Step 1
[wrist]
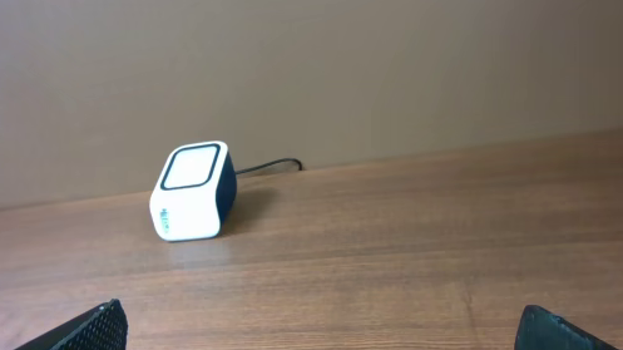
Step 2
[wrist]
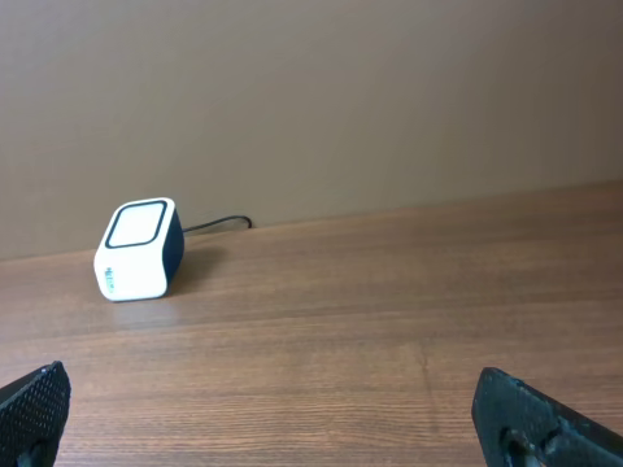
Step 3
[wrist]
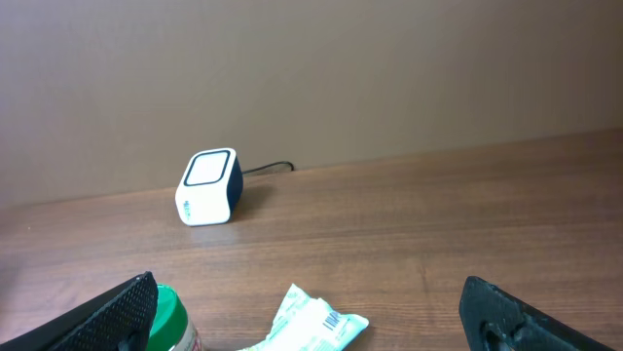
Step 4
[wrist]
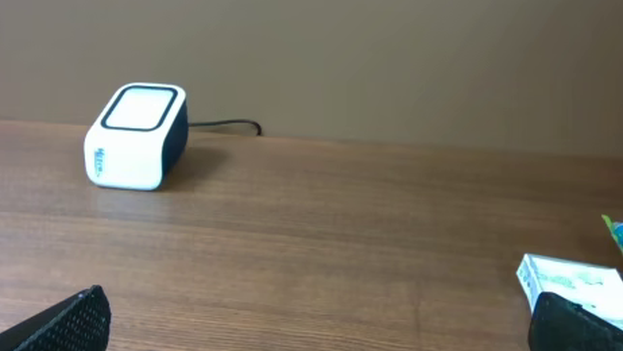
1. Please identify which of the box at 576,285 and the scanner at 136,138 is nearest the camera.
The box
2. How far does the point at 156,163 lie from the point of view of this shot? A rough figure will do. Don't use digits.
Four hundred eighty-four millimetres
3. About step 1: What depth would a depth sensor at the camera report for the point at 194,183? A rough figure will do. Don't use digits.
Five hundred nineteen millimetres
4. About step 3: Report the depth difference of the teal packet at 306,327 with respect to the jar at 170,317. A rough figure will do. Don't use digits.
Thirty-seven millimetres
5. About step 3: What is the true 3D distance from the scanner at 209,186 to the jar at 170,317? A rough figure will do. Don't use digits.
Two hundred ninety-two millimetres
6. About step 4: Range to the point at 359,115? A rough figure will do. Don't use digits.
Six hundred nineteen millimetres
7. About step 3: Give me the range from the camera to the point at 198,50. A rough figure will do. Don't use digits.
Five hundred sixty-three millimetres
